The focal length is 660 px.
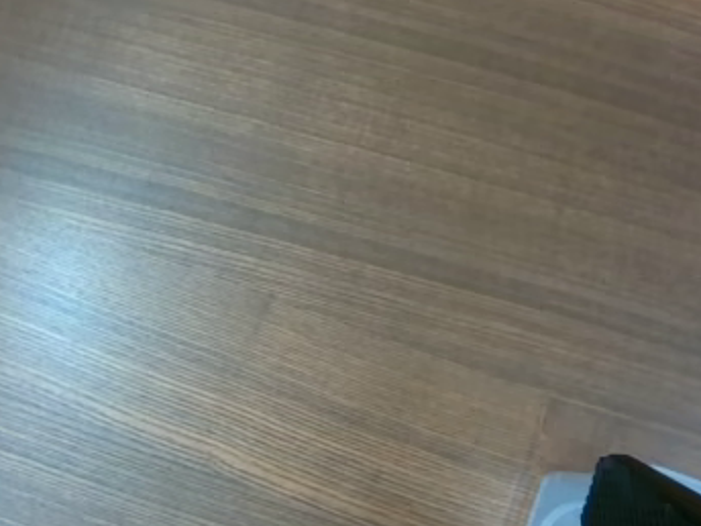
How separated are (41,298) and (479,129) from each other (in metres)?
0.280

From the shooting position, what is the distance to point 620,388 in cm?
38.5

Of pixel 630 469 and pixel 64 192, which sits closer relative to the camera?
pixel 630 469

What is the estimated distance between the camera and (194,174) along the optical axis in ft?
1.281

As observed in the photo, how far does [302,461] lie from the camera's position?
1.180ft

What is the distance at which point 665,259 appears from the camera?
404 millimetres

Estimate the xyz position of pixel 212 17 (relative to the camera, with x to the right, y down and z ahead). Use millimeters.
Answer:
(-89, -158, 414)

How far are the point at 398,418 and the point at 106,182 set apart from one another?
8.60 inches

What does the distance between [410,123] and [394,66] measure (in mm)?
40

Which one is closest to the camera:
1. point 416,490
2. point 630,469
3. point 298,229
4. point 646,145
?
point 630,469

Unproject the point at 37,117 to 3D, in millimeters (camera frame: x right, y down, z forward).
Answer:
(-194, -90, 390)

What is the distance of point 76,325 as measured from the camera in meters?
0.364

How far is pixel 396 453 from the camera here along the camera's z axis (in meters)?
0.365

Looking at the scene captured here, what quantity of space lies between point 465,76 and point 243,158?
0.484ft

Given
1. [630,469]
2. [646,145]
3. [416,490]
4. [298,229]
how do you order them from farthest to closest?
1. [646,145]
2. [298,229]
3. [416,490]
4. [630,469]

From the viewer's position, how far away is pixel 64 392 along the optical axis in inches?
14.00

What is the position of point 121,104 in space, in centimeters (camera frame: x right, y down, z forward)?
(-14.2, -9.8, 39.6)

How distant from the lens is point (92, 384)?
358mm

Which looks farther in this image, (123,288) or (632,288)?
(632,288)

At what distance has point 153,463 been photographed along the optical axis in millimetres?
352

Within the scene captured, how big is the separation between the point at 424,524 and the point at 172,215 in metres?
0.222

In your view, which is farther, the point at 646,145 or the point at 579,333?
the point at 646,145

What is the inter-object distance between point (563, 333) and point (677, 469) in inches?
3.63
